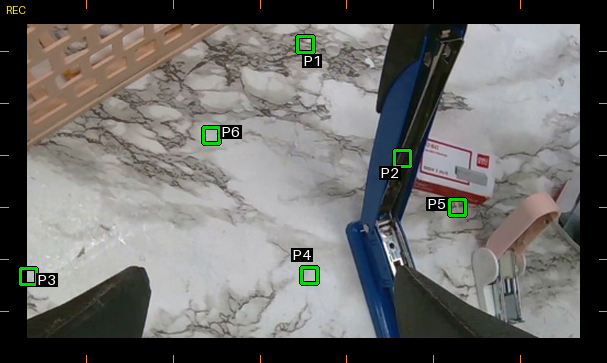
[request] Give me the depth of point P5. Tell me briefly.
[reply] 364 millimetres from the camera.
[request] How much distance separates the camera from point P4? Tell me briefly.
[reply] It's roughly 316 millimetres from the lens.
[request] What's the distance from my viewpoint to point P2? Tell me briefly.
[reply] That's 270 millimetres.
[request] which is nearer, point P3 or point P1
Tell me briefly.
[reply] It's point P3.
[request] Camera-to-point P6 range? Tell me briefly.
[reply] Roughly 316 millimetres.
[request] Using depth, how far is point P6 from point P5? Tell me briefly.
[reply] About 191 millimetres apart.
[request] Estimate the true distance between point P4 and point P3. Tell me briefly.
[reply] The distance is about 169 millimetres.
